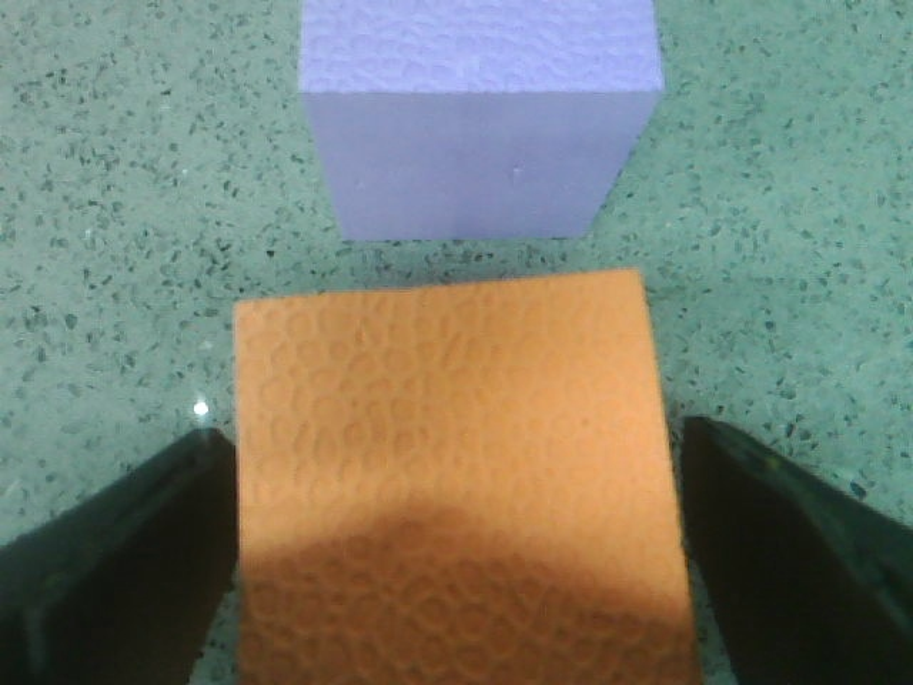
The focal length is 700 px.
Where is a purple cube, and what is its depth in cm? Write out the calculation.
Position in the image: (467, 117)
Opposite edges: (310, 119), (646, 119)
Size in the image = 646 − 310 = 336 px
True size ≈ 5.8 cm
Distance = focal length × true size / size in the image = 700 × 5.8 / 336 = 12.1 cm
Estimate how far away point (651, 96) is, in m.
0.115
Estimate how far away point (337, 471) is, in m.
0.092
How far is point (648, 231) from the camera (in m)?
0.171
